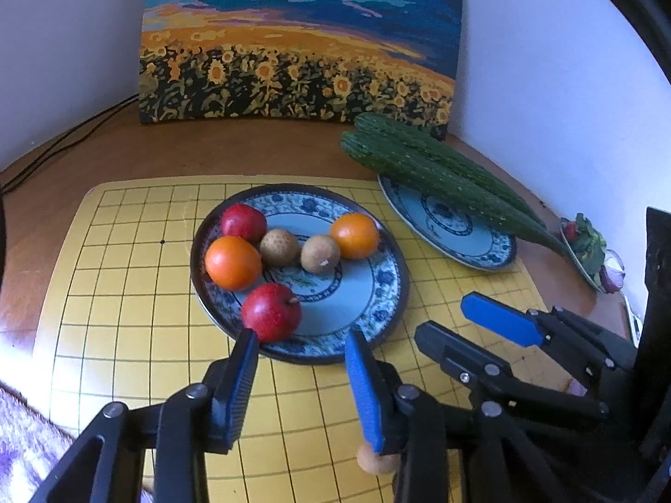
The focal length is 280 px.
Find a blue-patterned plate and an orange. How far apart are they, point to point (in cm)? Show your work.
Blue-patterned plate: at (363, 294), depth ≈ 19.1 cm
Orange: at (353, 231), depth ≈ 18.9 cm
Gap across the image ≈ 4.4 cm
Depth gap = 19.1 − 18.9 = 0.2 cm
Distance = √(gap across the image² + depth gap²) = √(4.4² + 0.2²) = 4.4 cm
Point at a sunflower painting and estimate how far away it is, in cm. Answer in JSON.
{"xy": [335, 34], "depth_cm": 29.3}
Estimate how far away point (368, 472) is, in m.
0.115
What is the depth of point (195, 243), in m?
0.176
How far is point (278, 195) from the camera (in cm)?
22.7
